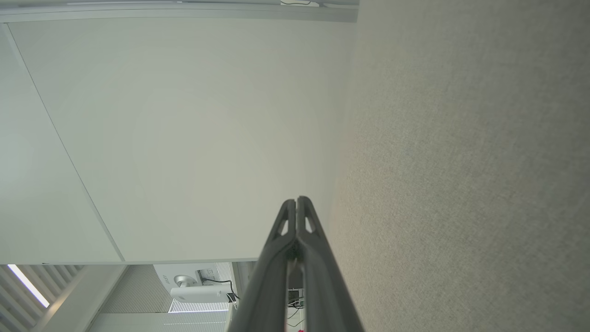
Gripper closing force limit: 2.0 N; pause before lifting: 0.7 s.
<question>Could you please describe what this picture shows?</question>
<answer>A gripper with two narrow, pointed fingers reaches into view beside a grey textured surface, with large pale panels and some cables and equipment in the background.</answer>
<question>Verify: the surface at (363, 26) has smaller depth from the camera than the surface at (249, 42). Write 1 for yes and 0 for no.</question>
<answer>1</answer>
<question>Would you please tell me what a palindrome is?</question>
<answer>A palindrome is a word or phrase that reads the same forwards and backwards.</answer>
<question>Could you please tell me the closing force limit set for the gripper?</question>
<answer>2.0 N</answer>
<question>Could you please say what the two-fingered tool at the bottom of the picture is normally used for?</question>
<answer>Gripping and picking up objects</answer>
<question>Along the viewing direction, how far away is the surface at (108, 157), in inches?</question>
<answer>29.0 in</answer>
<question>what is distance of the pale wall panel seen at (184, 138) to the camera
Answer in inches.</question>
<answer>28.8 in</answer>
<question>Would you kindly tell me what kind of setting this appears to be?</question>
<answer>It appears to be an indoor room.</answer>
